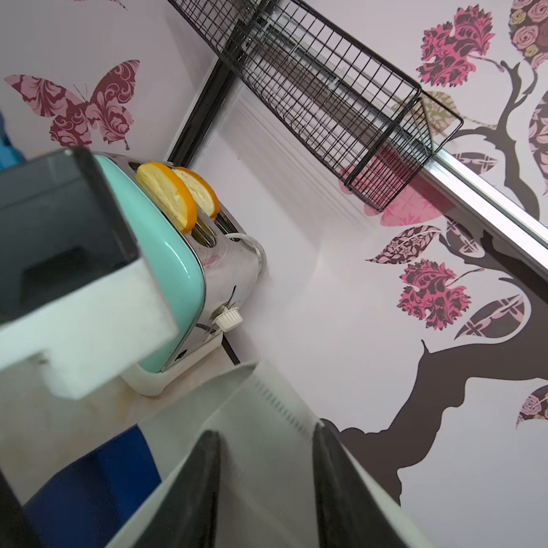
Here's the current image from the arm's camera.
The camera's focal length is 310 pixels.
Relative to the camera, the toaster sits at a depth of 36 cm.
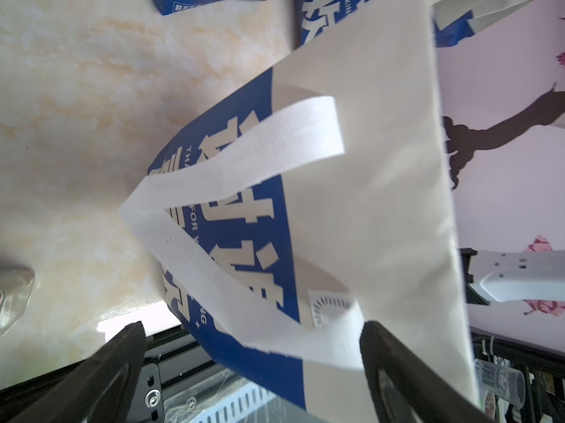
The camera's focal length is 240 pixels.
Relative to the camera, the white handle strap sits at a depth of 10 cm.
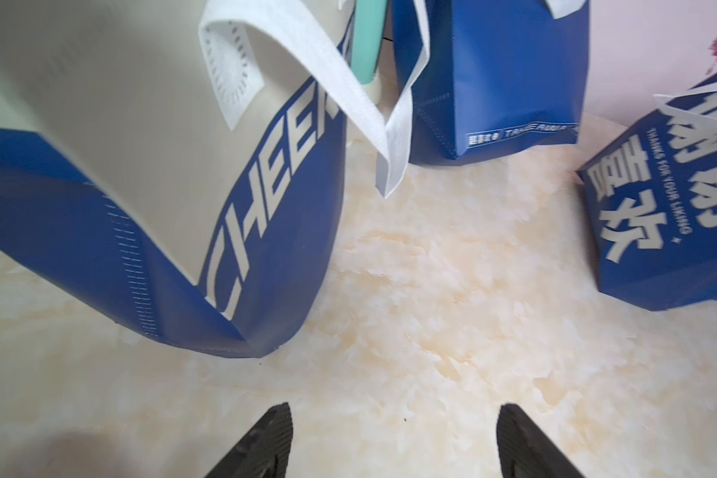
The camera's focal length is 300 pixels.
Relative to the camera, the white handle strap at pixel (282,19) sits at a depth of 8 cm.
